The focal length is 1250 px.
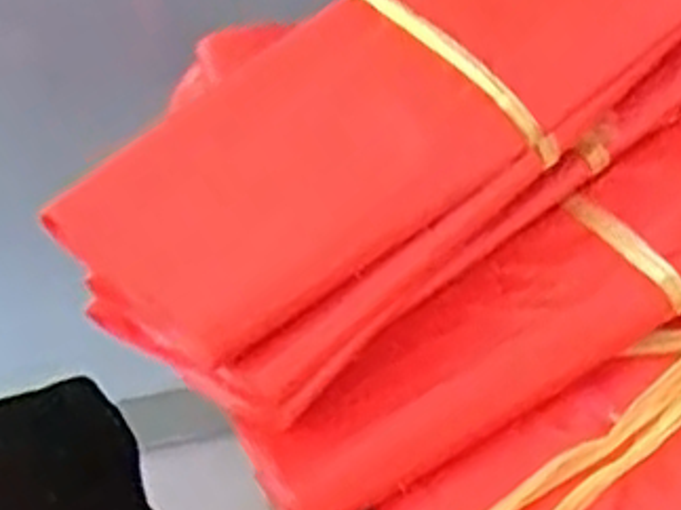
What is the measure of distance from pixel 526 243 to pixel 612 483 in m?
0.118

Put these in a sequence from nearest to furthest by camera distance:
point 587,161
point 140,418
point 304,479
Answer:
point 304,479 → point 587,161 → point 140,418

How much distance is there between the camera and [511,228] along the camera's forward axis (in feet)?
1.809

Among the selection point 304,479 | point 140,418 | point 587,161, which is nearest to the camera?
point 304,479

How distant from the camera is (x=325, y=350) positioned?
493mm

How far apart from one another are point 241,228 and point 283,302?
3.7cm

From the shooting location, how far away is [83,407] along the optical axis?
21.80 inches

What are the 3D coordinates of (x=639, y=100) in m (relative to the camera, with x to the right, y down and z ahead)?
(0.145, -0.075, 0.596)

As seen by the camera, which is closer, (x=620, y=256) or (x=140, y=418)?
(x=620, y=256)

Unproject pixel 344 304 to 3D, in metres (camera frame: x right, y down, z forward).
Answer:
(0.002, 0.020, 0.498)

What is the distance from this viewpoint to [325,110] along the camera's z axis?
50.9 cm

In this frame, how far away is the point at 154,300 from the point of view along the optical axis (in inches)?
19.31

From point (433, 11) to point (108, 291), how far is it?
19.1 centimetres

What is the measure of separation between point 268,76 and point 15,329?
0.709 m

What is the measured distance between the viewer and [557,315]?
53.0cm

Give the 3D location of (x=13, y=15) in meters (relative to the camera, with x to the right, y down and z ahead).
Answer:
(-0.249, -0.184, 0.997)

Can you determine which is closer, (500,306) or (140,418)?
(500,306)

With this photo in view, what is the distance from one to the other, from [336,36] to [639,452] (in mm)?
224

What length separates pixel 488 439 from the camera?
1.666 feet

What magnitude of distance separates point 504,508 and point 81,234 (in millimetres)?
203

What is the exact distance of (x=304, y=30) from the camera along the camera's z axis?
22.17 inches

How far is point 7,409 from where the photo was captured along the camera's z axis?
54.4 cm
